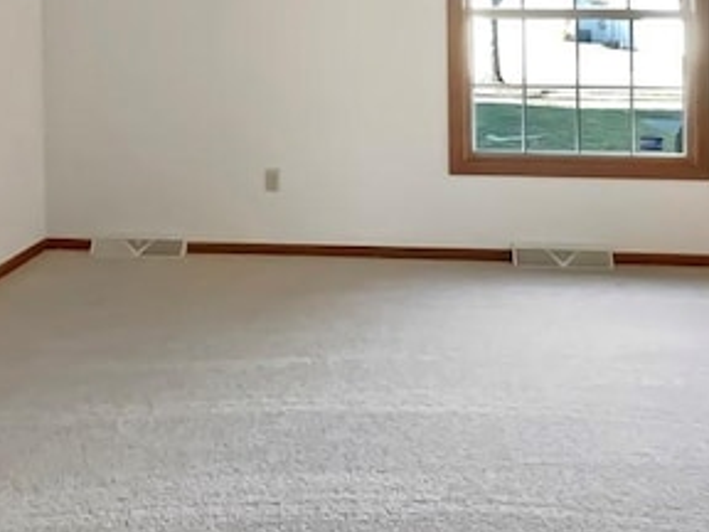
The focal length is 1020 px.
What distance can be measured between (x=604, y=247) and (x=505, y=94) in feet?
3.03

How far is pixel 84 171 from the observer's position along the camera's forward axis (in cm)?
541

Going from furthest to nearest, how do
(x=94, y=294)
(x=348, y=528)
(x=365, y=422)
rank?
(x=94, y=294)
(x=365, y=422)
(x=348, y=528)

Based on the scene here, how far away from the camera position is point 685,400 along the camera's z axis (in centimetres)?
315

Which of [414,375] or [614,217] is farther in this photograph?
[614,217]

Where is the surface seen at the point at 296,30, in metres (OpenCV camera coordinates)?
(-0.29, -1.19, 5.15)

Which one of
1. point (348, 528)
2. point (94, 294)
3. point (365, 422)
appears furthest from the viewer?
point (94, 294)

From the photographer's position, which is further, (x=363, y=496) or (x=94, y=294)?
(x=94, y=294)

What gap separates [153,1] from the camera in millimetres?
5232

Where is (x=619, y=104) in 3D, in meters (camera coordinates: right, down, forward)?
(1.34, -0.82, 5.10)

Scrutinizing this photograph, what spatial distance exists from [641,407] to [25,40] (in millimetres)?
3563

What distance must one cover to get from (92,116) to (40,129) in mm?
269

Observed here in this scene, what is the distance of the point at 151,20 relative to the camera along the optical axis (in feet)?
17.2

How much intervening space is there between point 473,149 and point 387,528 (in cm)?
312

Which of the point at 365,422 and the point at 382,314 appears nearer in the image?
the point at 365,422

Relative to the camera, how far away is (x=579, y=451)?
276 cm

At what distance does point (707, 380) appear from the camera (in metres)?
3.32

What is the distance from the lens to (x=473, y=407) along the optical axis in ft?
10.2

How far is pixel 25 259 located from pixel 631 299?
116 inches

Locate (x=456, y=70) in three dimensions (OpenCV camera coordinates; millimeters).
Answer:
(513, -979, 5063)

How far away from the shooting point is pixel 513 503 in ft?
8.09

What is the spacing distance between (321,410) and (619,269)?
233cm

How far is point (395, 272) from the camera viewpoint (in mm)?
4935
